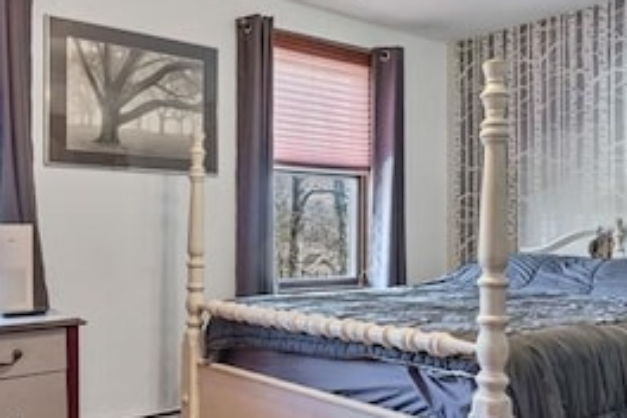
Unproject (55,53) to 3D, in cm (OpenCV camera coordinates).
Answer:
(-119, -71, 321)

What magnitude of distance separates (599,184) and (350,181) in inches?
57.6

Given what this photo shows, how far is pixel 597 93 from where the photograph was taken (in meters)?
4.38

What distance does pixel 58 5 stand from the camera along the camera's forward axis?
3228mm

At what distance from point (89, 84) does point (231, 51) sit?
2.86ft

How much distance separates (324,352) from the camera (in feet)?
8.39

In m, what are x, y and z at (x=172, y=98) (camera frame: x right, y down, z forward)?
(-0.73, -0.56, 3.60)

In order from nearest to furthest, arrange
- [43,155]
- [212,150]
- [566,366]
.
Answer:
[566,366], [43,155], [212,150]

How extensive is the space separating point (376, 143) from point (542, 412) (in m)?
2.63

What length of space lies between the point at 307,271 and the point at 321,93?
1.09 metres

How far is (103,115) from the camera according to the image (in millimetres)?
3352

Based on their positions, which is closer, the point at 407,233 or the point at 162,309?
the point at 162,309

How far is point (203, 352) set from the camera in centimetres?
319

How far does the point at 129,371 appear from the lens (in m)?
3.38

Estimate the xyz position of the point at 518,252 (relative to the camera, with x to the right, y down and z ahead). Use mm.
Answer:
(1247, 276, 4509)

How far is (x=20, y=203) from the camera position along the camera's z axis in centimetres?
291

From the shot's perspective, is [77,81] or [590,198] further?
[590,198]

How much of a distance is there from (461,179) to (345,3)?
1534mm

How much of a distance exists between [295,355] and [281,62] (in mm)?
2030

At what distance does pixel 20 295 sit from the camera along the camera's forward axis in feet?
8.68

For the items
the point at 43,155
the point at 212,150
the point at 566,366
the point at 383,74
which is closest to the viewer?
the point at 566,366

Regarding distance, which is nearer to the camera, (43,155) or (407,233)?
(43,155)

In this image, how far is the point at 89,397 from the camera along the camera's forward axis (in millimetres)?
3225
